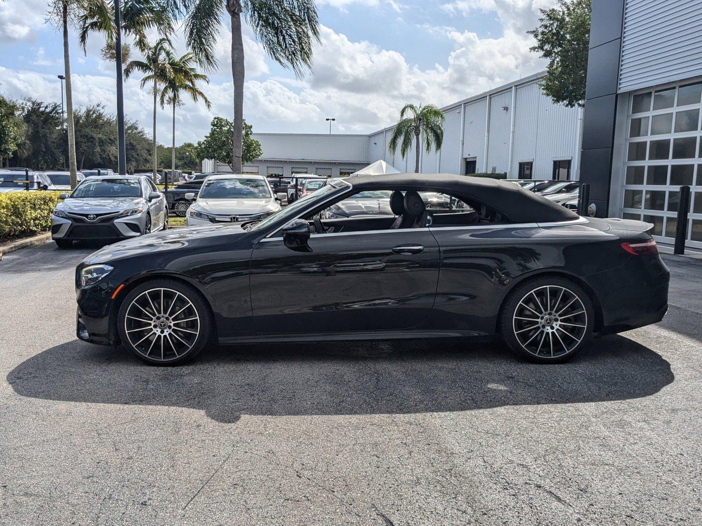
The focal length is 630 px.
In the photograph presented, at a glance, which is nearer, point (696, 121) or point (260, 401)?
point (260, 401)

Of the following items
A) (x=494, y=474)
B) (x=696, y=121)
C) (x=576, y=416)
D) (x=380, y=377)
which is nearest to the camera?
(x=494, y=474)

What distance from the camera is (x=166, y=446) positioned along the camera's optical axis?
3.44 meters

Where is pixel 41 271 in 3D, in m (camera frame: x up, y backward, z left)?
(-0.14, -9.94, 4.89)

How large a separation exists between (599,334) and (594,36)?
43.3 feet

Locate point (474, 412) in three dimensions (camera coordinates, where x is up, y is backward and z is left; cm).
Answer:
(-94, -394, -77)

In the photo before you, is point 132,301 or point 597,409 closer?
point 597,409

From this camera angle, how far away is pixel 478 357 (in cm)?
513

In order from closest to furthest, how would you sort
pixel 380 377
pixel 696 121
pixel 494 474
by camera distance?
pixel 494 474 → pixel 380 377 → pixel 696 121

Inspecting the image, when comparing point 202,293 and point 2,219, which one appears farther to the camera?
point 2,219

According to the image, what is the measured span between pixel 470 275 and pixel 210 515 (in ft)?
9.12

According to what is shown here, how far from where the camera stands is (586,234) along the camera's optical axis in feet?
16.4

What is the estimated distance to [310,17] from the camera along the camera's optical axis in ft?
67.1

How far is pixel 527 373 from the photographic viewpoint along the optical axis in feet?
15.5

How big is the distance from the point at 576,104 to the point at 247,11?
40.6 feet

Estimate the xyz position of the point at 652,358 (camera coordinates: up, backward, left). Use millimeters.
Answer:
(-778, -5105, -2448)

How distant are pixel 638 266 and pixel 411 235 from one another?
1.82m

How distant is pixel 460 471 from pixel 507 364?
76.0 inches

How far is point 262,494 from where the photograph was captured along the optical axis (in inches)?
115

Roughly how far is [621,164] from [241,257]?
13062 millimetres

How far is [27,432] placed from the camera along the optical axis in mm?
3604

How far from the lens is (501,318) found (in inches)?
193

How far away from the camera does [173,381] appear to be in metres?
4.54
